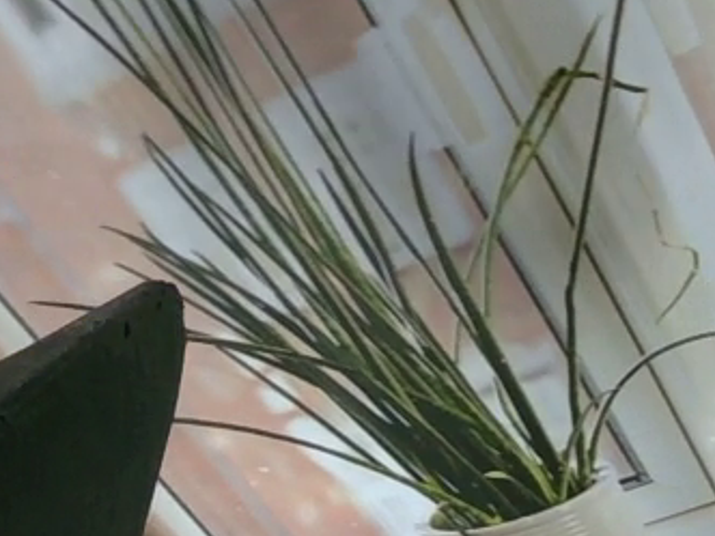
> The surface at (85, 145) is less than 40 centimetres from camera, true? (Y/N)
Y.
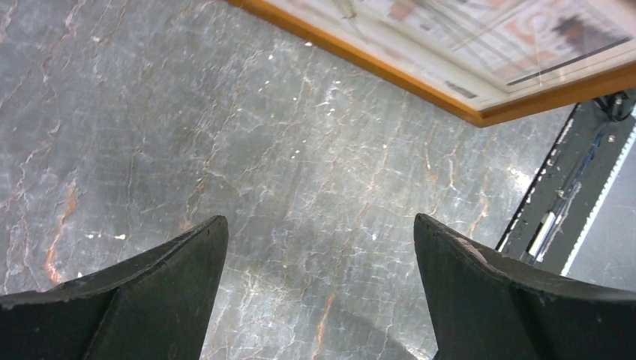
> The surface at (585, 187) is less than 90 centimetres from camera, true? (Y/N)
Y.
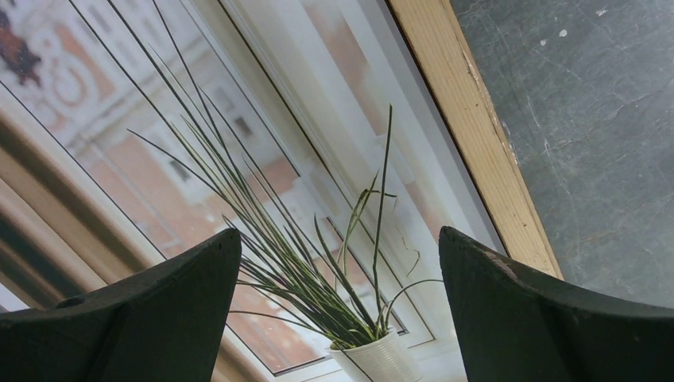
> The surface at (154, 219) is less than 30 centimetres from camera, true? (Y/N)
Y.
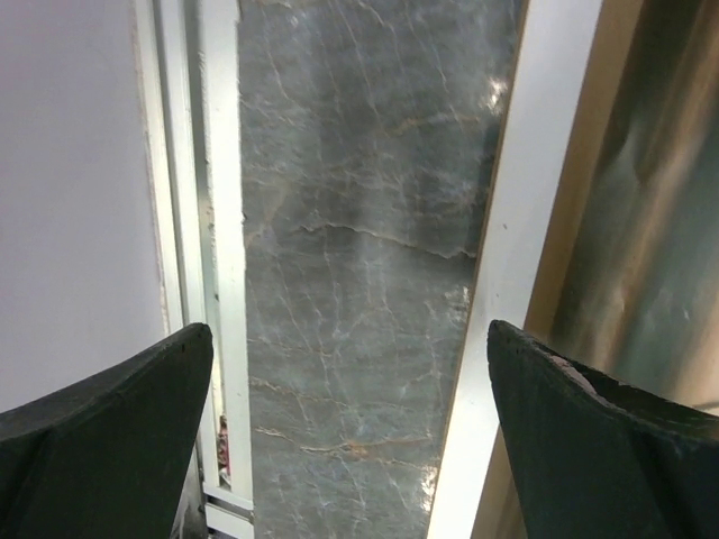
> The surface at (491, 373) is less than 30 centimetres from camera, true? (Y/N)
Y.
